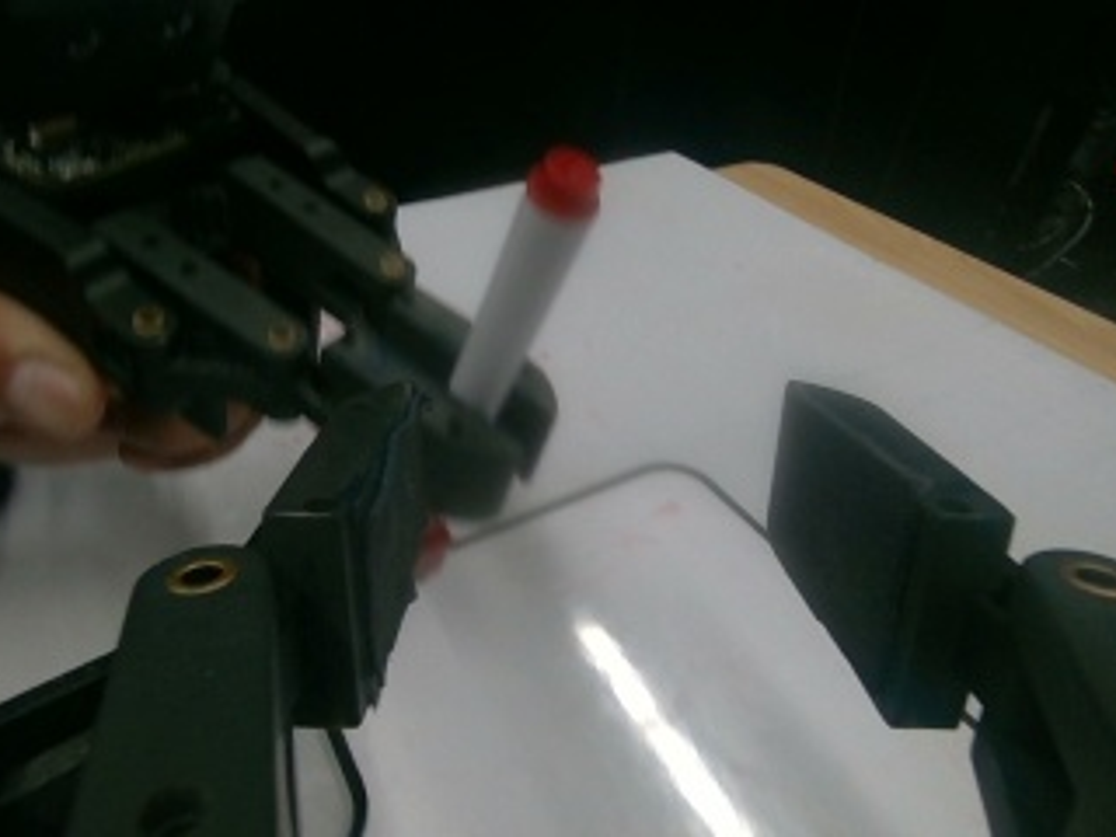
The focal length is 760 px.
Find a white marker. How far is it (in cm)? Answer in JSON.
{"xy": [549, 228], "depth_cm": 11.7}
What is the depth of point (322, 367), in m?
0.146
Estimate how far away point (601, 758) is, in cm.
20.5
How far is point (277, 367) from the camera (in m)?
0.140
